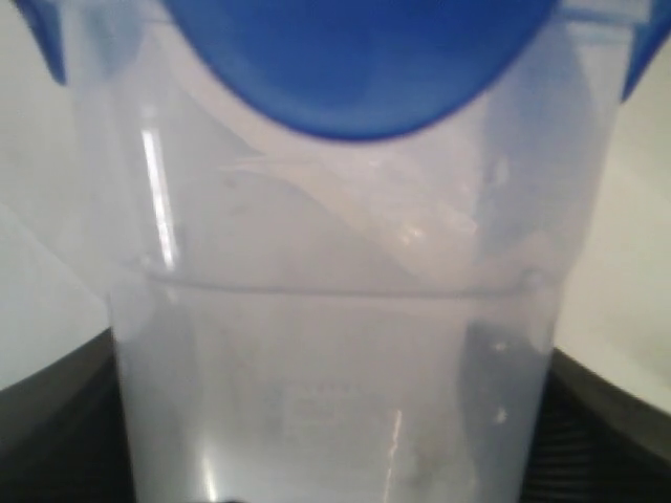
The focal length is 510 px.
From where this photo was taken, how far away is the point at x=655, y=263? 9.4 inches
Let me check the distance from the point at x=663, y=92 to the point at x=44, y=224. 16.2 inches
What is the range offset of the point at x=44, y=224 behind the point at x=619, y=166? 8.2 inches
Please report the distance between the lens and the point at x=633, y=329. 12.2 inches
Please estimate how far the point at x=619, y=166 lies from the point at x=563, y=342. 9.2 inches
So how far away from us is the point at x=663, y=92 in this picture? 6.3 inches
